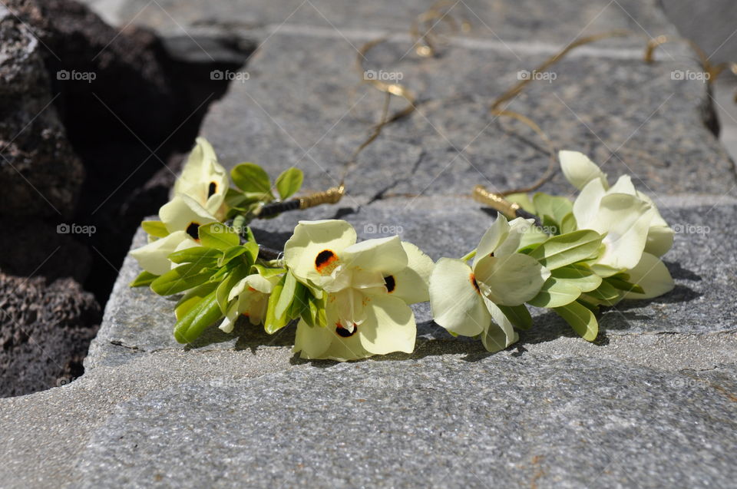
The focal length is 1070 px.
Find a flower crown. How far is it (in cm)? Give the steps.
Position in the image: (392, 268)
Endpoints: (139, 264), (661, 264)
Apparent size = 661 - 139 = 522 px
True size ≈ 21.6 cm
Distance from the camera = focal length · true size / apparent size = 1070 · 21.6 / 522 = 44.3 cm
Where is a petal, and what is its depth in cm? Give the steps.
Position in the image: (622, 229)
Endpoints: (619, 269), (624, 193)
Apparent size = √((624 - 619)² + (269 - 193)²) = 76 px
True size ≈ 3.2 cm
Distance from the camera = focal length · true size / apparent size = 1070 · 3.2 / 76 = 45.1 cm
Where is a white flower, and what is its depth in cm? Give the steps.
Position in the image: (358, 289)
Endpoints: (307, 222), (402, 351)
Apparent size = √((402 - 307)² + (351 - 222)²) = 160 px
True size ≈ 6.4 cm
Distance from the camera = focal length · true size / apparent size = 1070 · 6.4 / 160 = 42.8 cm
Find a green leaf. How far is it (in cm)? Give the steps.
Position in the image: (567, 249)
Endpoints: (533, 257), (603, 236)
Apparent size = √((603 - 533)² + (257 - 236)²) = 73 px
True size ≈ 3.0 cm
Distance from the camera = focal length · true size / apparent size = 1070 · 3.0 / 73 = 44.0 cm
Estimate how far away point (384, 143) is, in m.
0.641
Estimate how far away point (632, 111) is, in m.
0.662
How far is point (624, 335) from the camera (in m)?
0.446
